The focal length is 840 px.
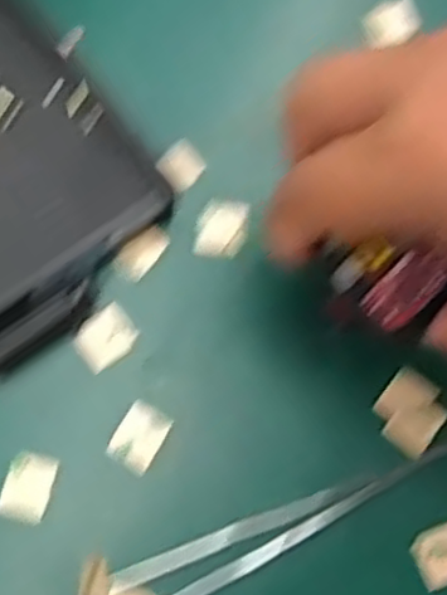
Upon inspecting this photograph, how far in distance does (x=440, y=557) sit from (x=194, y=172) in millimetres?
158

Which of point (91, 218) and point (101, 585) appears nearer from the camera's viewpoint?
point (101, 585)

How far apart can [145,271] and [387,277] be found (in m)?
0.08

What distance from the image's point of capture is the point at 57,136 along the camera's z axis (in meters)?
0.30

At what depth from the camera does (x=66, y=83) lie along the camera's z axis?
0.30 metres

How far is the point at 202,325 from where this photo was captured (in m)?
0.30

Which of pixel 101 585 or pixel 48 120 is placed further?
pixel 48 120

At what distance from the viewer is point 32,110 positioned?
11.83 inches

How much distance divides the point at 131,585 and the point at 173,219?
12.8cm

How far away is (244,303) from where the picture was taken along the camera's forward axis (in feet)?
1.00

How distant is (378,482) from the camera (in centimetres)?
29.2

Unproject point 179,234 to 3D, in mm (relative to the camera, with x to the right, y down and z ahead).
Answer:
(-16, -22, 304)

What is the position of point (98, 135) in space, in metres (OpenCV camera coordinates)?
(-0.045, -0.057, 0.301)

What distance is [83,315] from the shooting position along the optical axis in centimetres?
28.7

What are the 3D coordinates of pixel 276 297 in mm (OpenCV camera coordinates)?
(18, 0, 306)

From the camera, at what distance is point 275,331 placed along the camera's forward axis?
305 mm

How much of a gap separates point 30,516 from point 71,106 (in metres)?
0.14

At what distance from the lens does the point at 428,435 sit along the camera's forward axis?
11.56 inches

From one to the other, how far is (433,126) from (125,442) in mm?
140

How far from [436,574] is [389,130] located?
150 mm
